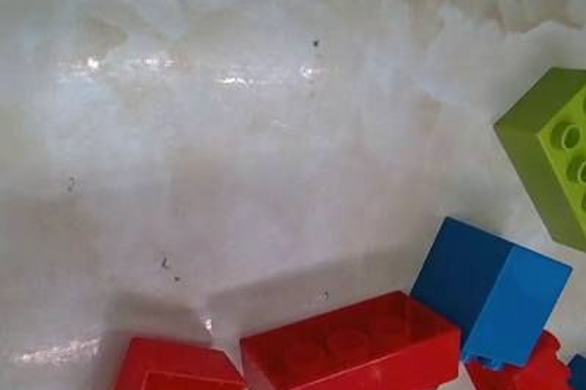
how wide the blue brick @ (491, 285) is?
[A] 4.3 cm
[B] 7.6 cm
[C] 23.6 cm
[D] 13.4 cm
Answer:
A
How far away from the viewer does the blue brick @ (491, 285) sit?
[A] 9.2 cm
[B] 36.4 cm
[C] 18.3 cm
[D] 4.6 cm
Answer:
C
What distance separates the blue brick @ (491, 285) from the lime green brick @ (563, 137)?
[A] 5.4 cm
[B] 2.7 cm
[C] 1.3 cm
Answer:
A
